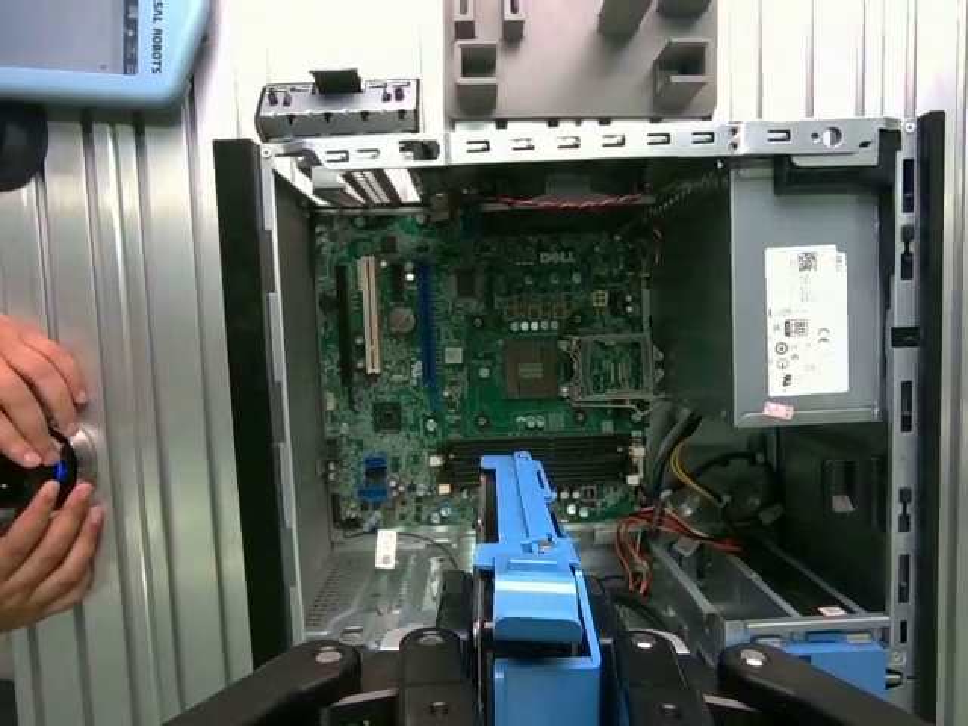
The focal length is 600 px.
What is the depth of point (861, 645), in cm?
31.5
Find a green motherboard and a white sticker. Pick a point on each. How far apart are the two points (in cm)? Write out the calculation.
Green motherboard: at (469, 344), depth: about 45.0 cm
White sticker: at (808, 359), depth: about 31.2 cm
Difference in the image plane: about 18.2 cm
Depth difference = 45.0 - 31.2 = 13.8 cm
Total distance = sqrt(difference in the image plane^2 + depth difference^2) = sqrt(18.2^2 + 13.8^2) = 22.8 cm
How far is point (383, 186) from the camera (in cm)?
35.6
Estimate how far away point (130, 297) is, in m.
0.463
